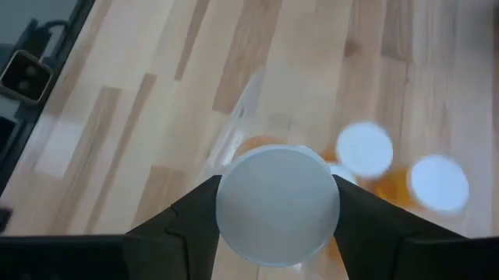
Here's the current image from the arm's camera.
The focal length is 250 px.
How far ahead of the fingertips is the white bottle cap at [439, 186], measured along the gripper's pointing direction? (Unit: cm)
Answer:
About 7.3 cm, forward only.
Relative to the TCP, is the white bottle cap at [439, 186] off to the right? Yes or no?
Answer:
yes
